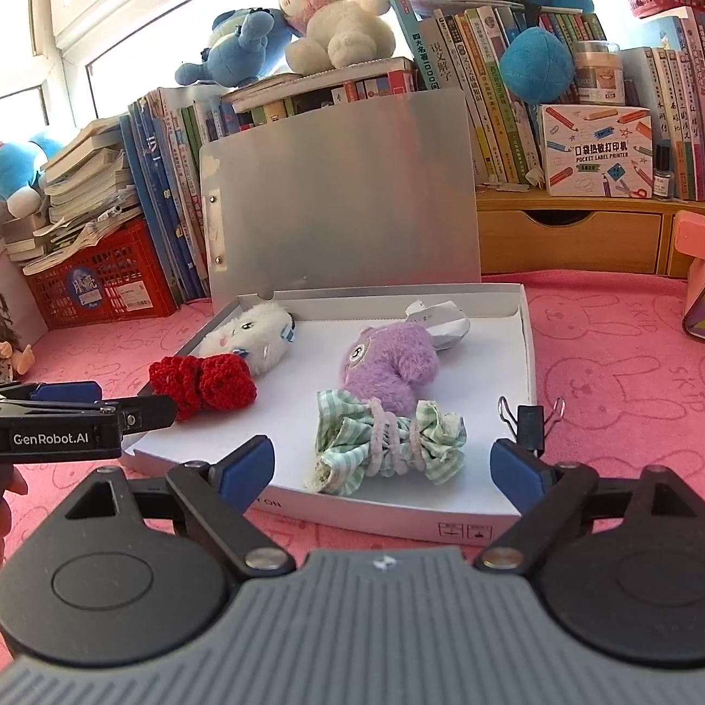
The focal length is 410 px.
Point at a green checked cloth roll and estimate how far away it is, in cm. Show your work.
Pixel: (356, 446)
Opposite edges: (316, 439), (463, 458)
Apparent span = sqrt((463 - 316)^2 + (458 - 439)^2) = 148 px
True span ≈ 7.9 cm
Distance from the camera = focal length * true span / apparent span = 410 * 7.9 / 148 = 21.9 cm
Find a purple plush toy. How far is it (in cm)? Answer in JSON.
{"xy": [391, 360], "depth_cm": 27.2}
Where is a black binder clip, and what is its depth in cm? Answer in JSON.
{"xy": [530, 429], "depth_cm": 20.3}
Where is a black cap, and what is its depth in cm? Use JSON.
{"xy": [662, 150], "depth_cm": 30.4}
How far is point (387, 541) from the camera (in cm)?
19.9
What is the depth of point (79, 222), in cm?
41.6
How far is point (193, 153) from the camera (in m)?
0.421
